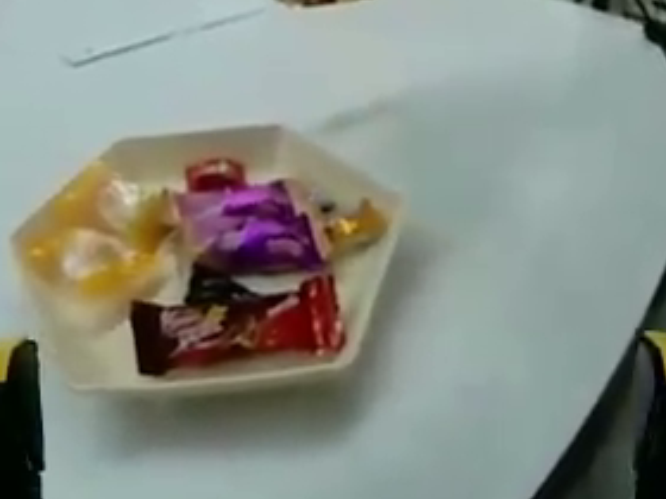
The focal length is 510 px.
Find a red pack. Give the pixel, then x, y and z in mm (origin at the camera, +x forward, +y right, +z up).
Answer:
[246, 329], at (226, -39, -37)

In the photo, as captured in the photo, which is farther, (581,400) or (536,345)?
(536,345)

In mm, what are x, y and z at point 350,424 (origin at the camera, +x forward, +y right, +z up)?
(217, 8, -79)

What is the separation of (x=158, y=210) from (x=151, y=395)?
11.5 centimetres

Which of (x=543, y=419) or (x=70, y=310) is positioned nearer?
(x=543, y=419)

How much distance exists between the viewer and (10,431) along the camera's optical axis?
2.77 inches

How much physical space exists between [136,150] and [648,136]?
442mm

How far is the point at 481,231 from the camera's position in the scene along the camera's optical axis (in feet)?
1.02

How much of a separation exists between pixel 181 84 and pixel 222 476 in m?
0.39

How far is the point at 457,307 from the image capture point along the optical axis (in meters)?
0.27

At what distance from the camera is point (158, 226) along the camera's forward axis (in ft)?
0.92

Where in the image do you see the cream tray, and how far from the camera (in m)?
(82, 364), 0.207 m

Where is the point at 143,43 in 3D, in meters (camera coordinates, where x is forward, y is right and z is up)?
(0.540, -0.231, 0.239)

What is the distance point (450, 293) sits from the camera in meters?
0.27

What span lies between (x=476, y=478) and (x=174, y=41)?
55.9 cm

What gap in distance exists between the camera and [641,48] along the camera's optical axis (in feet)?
1.90

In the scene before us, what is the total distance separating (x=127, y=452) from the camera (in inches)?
7.76

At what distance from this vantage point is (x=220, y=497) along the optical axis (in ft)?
0.61

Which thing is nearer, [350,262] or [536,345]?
[536,345]

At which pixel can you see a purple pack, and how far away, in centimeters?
[246,222], 27.3 centimeters
